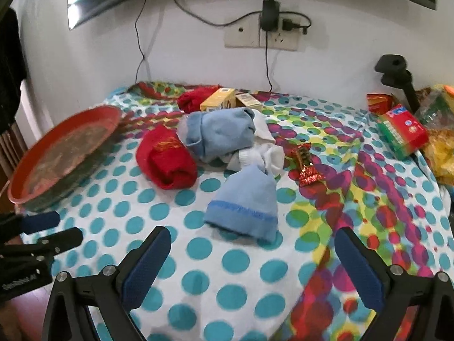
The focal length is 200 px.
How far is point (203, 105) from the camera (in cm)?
28.6
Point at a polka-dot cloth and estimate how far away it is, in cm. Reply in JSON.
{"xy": [240, 261], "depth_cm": 16.0}
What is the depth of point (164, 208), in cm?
20.2
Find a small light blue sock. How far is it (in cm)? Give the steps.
Location: (243, 203)
Opposite edges: (218, 191), (278, 209)
Size in the image = sqrt((278 - 218)**2 + (209 - 191)**2) = 63 px
Physical size ~ 5.6 cm
Depth = focal length * physical size / size in the image = 200 * 5.6 / 63 = 17.8 cm
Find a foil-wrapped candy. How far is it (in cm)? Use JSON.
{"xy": [306, 162], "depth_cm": 23.0}
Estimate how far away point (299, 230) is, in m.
0.183
